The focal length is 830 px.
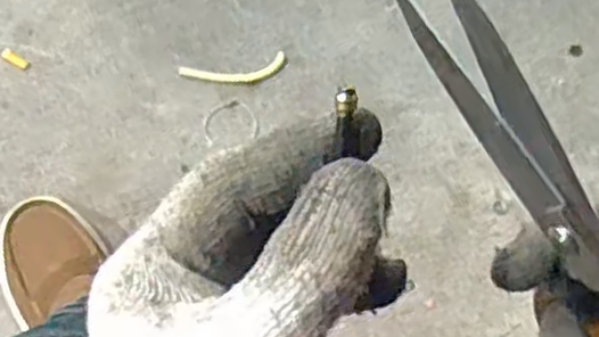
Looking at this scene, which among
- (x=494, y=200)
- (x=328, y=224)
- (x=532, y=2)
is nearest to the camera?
(x=328, y=224)

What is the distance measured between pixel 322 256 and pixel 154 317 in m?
0.054

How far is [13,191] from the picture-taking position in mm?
869

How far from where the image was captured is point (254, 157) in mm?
256

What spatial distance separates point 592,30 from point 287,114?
37.1 centimetres

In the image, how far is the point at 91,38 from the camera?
3.076 feet

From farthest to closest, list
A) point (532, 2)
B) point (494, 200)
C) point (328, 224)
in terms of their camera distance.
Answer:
point (532, 2), point (494, 200), point (328, 224)

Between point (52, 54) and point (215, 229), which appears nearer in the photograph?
point (215, 229)

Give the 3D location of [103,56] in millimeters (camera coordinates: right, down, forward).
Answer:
(-223, -127, 931)

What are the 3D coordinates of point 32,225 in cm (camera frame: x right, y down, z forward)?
(-26.1, 5.6, 80.2)

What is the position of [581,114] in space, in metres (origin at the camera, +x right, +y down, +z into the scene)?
(0.311, -0.060, 0.940)

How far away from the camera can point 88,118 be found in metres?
0.907

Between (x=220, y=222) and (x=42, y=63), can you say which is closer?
(x=220, y=222)

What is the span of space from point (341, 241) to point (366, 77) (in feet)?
2.336

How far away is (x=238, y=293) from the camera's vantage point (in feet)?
0.793

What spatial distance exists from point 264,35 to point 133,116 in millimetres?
176

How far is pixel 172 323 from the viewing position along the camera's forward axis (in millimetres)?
243

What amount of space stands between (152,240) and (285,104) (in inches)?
26.51

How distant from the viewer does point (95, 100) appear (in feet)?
2.997

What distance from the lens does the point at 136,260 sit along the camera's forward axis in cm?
25.6

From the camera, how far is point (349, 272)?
0.238 meters

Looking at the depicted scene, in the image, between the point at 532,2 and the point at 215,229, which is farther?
the point at 532,2

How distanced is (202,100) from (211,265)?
676 mm
